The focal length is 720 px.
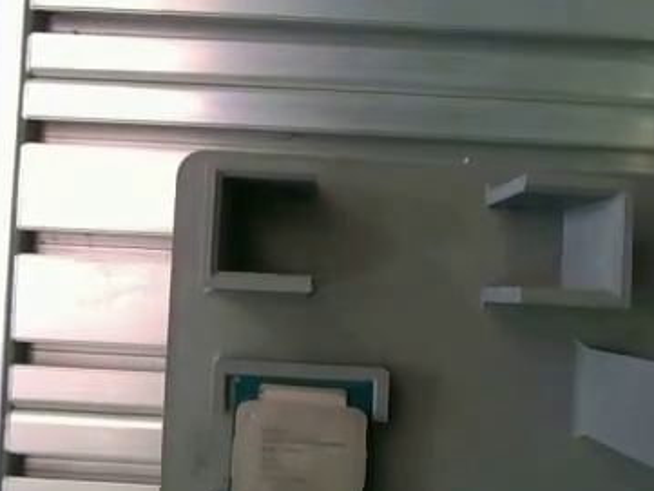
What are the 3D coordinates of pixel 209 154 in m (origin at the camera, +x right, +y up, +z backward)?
(-0.041, 0.032, -0.250)

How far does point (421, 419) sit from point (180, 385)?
3.30 inches

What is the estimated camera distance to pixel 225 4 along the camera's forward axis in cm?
25.9

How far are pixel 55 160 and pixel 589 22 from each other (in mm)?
199

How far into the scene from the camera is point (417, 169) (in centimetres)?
25.5

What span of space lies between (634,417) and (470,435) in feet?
0.182

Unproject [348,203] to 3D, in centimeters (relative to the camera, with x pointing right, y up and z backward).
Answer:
(0.7, 1.4, -25.2)

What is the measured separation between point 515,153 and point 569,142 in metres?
0.020

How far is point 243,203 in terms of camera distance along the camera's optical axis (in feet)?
0.815

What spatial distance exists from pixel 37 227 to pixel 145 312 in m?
0.050

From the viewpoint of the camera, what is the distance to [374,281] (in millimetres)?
251

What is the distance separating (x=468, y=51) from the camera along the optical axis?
0.265 metres

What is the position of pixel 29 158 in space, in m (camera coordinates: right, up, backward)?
(-0.107, 0.031, -0.252)

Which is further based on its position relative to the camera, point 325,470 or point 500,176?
point 500,176

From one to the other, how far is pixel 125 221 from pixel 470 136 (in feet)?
0.416

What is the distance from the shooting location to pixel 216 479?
243mm

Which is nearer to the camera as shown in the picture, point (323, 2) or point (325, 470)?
point (325, 470)

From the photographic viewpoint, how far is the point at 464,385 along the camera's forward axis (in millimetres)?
251

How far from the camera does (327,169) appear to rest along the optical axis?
25.3 centimetres

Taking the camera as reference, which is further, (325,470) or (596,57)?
(596,57)

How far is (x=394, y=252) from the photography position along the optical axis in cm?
25.2
